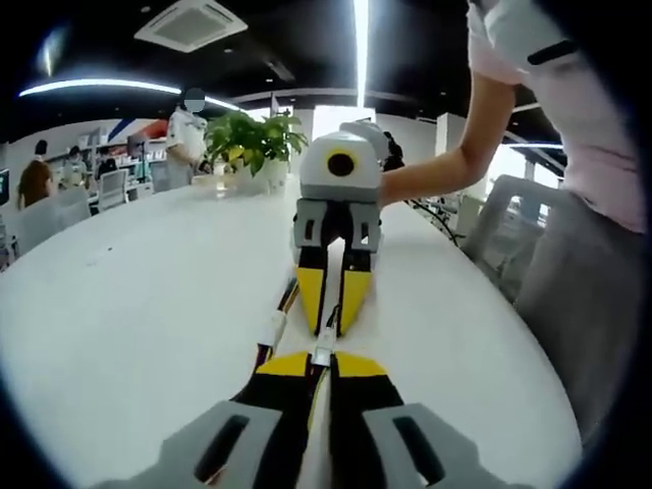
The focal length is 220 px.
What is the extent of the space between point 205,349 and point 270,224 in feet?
0.936

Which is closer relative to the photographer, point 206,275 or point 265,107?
point 206,275

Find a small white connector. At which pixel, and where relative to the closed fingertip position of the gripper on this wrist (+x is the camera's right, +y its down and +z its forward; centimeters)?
(324, 351), offset (0.2, 1.1, 0.0)

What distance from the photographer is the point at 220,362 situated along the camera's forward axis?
0.366 feet

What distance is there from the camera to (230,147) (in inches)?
23.54

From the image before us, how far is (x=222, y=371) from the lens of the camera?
106mm

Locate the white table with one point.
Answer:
[132, 306]

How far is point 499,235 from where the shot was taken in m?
0.257

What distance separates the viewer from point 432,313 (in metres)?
0.172

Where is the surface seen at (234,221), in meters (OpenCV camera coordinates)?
(-0.175, -0.061, 0.387)

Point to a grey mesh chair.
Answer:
[509,234]

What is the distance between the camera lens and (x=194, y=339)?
0.124 meters

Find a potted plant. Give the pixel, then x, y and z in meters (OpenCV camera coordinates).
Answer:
[255,143], at (-0.232, -0.363, 0.616)

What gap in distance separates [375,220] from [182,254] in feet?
0.809

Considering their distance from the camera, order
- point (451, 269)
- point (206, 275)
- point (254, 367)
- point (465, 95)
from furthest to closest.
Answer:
point (465, 95)
point (451, 269)
point (206, 275)
point (254, 367)

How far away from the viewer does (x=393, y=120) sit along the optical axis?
4.656 metres

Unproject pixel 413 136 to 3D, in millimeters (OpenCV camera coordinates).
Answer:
(2309, -3079, 4706)

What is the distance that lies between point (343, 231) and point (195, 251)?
20.3cm

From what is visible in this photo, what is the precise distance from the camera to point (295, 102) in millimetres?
4771

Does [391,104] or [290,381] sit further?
[391,104]

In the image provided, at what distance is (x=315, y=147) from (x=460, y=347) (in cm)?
20.2
